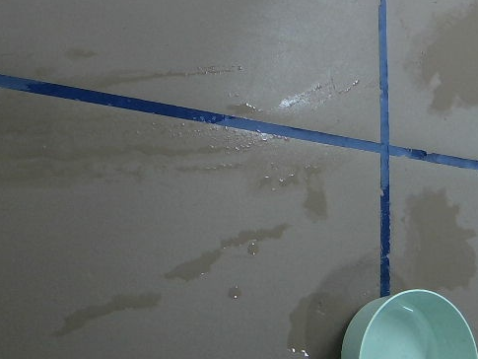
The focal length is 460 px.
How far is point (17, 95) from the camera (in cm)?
34.6
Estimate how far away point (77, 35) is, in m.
0.373
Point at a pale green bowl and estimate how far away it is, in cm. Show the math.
Pixel: (412, 323)
Endpoints: (350, 324), (466, 324)
Size in the image = 466 - 350 = 116 px
Actual size ≈ 10.1 cm
Depth = focal length × actual size / size in the image = 460 × 10.1 / 116 = 40.1 cm
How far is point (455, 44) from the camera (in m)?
0.523
